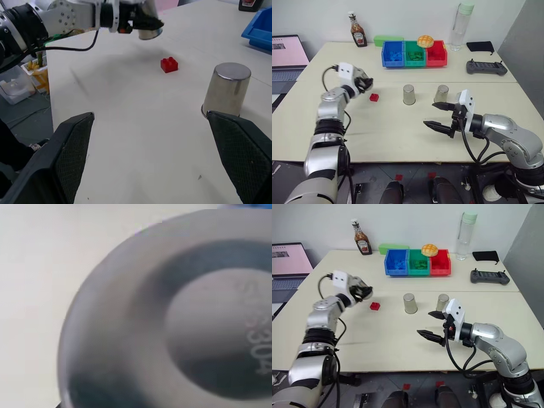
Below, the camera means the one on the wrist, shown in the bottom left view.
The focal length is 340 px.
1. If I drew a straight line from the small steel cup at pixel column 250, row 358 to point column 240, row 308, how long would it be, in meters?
About 0.009 m.
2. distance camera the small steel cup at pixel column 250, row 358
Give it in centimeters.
Looks like 5.6 cm.
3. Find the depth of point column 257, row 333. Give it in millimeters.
Roughly 57 mm from the viewpoint.
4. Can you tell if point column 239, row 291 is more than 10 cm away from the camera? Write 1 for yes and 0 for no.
0
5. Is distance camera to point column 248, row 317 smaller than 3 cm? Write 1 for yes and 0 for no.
0
